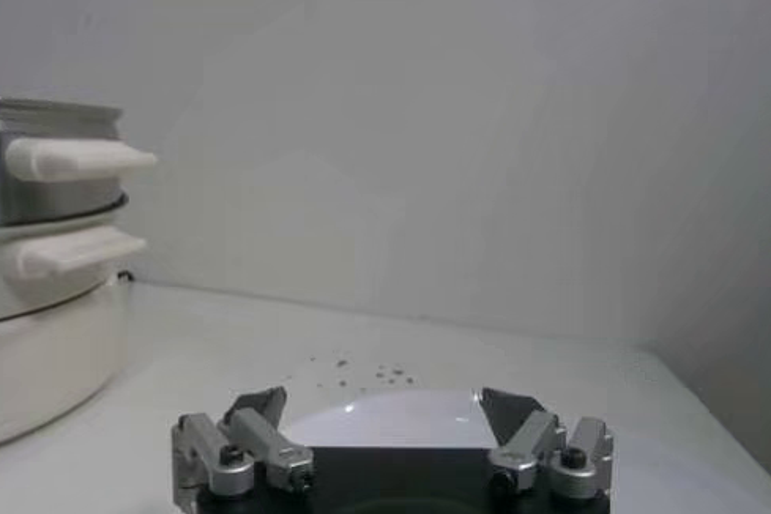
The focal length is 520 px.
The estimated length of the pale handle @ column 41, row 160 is 3.6 inches.
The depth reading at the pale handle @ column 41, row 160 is 11.5 inches.
